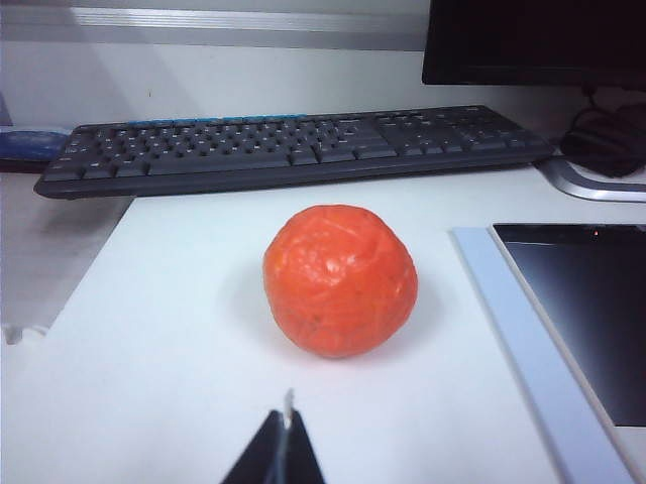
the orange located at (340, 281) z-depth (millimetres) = 196
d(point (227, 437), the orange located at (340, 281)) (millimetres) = 81
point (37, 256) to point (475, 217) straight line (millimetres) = 362
